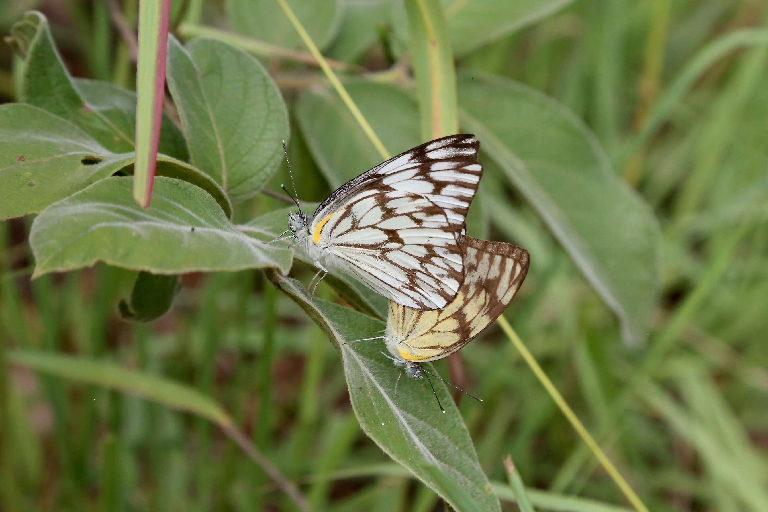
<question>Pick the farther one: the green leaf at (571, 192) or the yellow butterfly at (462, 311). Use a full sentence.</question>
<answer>Seen from the camera, of the green leaf at (571, 192) and the yellow butterfly at (462, 311) the further one is the green leaf.</answer>
